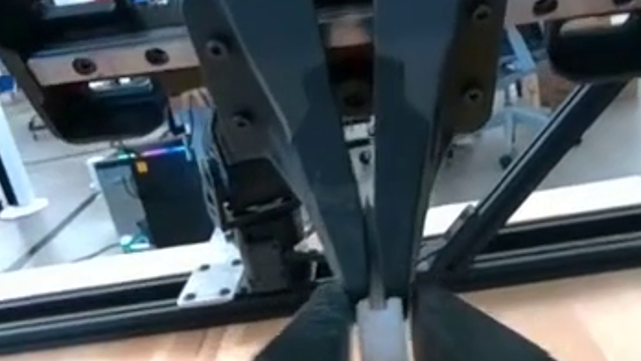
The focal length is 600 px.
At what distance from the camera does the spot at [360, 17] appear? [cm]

around 14.9 cm

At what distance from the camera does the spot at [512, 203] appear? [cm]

around 44.4 cm

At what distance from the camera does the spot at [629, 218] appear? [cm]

around 49.6 cm

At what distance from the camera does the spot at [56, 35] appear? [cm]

around 16.4 cm

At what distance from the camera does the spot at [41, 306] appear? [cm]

around 56.0 cm

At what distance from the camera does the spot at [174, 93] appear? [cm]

around 16.8 cm

